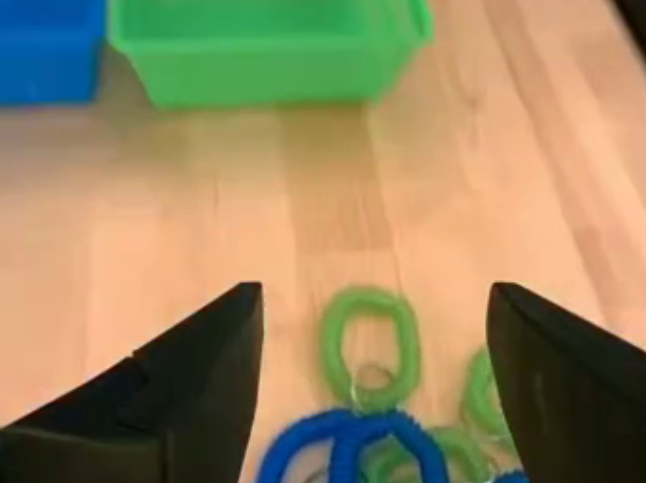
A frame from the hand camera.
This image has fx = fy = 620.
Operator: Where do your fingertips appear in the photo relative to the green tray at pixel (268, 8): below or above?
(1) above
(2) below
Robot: (2) below
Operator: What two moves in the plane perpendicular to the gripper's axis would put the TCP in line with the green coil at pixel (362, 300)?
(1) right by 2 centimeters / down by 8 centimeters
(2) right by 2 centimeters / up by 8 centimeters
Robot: (1) right by 2 centimeters / down by 8 centimeters
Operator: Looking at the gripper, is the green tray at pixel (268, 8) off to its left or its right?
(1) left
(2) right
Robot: (1) left
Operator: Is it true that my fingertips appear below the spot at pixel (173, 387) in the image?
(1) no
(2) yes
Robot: (1) no
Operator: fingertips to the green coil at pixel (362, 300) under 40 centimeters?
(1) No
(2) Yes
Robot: (2) Yes
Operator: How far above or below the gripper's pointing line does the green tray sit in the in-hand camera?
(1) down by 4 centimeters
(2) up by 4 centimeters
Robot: (2) up by 4 centimeters
